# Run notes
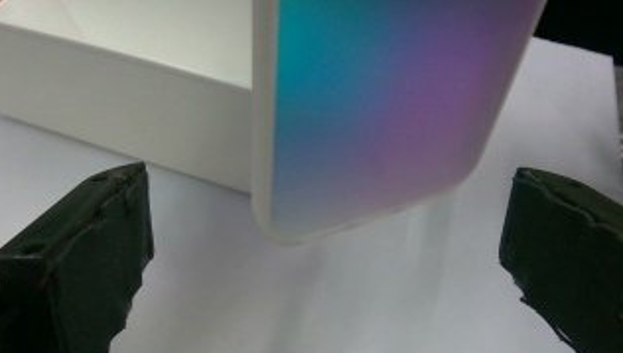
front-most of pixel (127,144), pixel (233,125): pixel (233,125)
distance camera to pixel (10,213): 24.1 cm
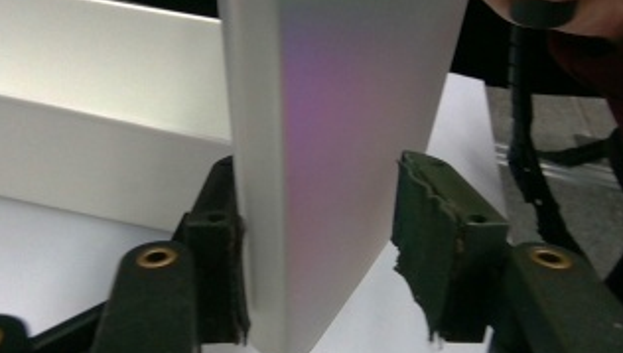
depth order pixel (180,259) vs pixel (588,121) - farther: pixel (588,121)
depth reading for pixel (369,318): 24.5 cm
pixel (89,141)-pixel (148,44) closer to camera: pixel (89,141)
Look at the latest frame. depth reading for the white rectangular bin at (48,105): 18.2 cm
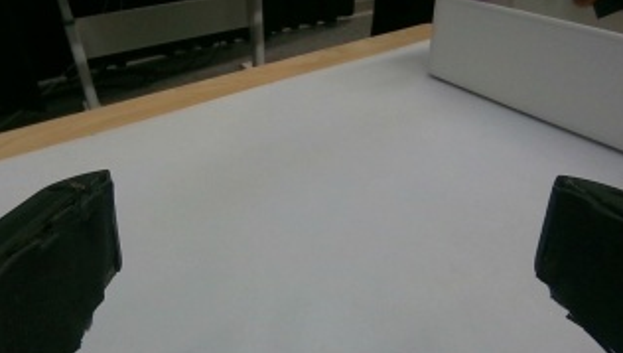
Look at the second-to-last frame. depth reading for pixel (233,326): 7.9 cm
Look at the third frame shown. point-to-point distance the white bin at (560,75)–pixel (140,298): 38.9 cm
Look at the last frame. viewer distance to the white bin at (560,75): 39.3 cm
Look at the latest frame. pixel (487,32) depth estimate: 43.0 cm
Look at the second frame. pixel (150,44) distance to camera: 26.4 cm
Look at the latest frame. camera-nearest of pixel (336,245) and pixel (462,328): pixel (462,328)
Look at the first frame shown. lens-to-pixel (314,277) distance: 23.4 cm
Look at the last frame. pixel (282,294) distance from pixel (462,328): 10.0 cm
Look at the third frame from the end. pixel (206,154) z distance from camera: 23.4 cm
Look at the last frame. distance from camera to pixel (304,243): 28.4 cm
